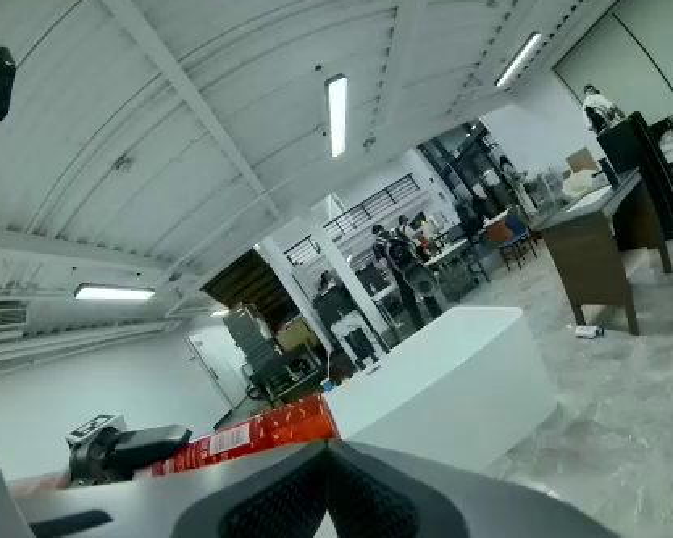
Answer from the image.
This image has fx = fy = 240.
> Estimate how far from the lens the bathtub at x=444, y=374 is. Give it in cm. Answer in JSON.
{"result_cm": 86.7}
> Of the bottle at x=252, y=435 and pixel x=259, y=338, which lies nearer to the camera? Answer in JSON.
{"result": "bottle at x=252, y=435"}
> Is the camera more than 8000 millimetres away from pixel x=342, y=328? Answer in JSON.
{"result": false}
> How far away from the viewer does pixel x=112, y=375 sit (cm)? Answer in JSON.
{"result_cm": 243.6}
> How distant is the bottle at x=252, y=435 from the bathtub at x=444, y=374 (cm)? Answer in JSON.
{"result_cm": 90.9}
